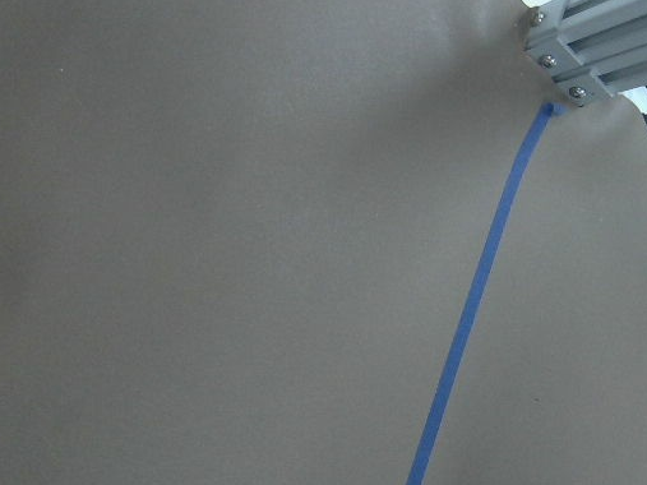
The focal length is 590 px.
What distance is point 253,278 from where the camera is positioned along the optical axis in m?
0.263

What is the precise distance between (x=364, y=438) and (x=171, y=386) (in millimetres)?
103

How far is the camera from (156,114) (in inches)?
9.56

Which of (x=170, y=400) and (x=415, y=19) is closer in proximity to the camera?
(x=170, y=400)

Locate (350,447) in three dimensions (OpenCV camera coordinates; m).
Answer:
(0.013, 0.099, 0.286)

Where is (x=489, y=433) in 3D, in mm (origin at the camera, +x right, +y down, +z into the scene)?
(93, 108, 336)

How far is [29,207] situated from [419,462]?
223 mm

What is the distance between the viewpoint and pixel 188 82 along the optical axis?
251 millimetres

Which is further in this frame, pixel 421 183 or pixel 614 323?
pixel 614 323

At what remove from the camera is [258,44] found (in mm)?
270

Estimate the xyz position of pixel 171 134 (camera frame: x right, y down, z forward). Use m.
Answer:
(-0.063, -0.045, 0.246)

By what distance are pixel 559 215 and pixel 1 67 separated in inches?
12.48

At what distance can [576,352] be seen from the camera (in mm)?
381

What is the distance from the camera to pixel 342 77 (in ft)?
0.964

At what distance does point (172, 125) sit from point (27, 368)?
0.110 metres

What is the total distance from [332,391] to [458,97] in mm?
177

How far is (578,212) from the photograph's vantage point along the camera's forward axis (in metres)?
0.389

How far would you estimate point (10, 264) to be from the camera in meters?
0.211

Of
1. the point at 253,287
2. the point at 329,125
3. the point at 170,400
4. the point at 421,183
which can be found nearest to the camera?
the point at 170,400

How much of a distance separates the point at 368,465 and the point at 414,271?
0.100 meters

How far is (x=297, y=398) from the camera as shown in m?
0.272

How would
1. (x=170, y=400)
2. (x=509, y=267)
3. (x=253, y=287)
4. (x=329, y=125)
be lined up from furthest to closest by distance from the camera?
(x=509, y=267) > (x=329, y=125) > (x=253, y=287) > (x=170, y=400)

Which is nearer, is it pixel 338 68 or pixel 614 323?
pixel 338 68
